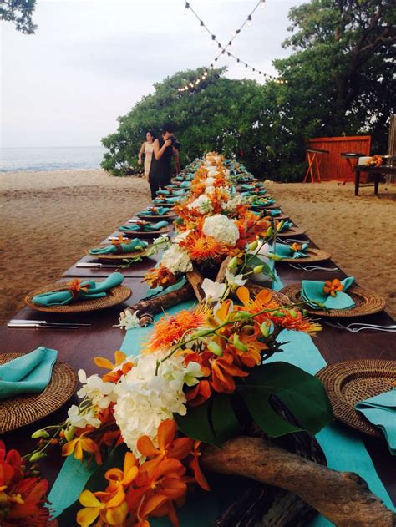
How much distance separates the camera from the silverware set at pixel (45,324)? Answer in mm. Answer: That's 2039 millimetres.
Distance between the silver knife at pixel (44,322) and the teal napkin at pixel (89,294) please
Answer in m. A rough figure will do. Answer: approx 0.20 metres
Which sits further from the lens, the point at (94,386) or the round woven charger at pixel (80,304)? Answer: I'd go with the round woven charger at pixel (80,304).
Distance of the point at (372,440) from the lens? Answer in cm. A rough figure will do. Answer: Depth: 151 centimetres.
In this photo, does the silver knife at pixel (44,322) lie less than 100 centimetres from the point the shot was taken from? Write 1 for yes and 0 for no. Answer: 0
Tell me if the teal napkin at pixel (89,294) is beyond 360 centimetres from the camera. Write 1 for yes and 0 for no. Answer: 0
